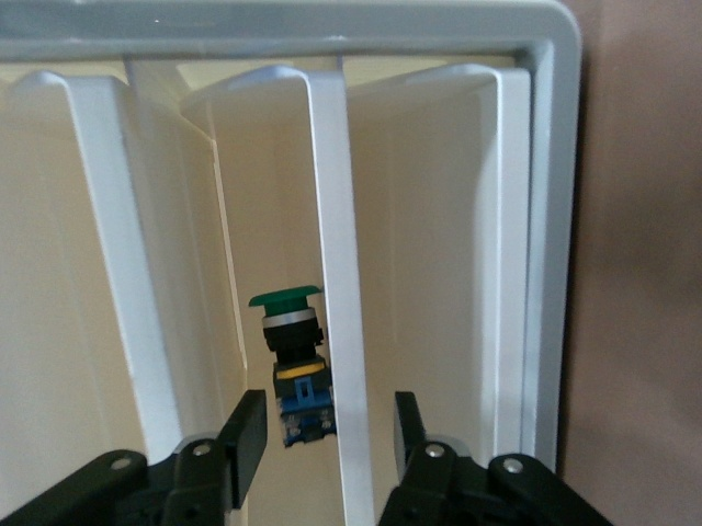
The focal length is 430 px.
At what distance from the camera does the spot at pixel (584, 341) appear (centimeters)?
about 16.1 centimeters
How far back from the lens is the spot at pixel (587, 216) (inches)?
about 6.0 inches
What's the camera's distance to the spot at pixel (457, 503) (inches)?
about 4.1 inches
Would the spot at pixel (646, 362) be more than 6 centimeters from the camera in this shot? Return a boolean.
true
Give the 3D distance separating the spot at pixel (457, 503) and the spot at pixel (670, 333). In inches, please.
about 3.2 inches
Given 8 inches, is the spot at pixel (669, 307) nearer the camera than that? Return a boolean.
true
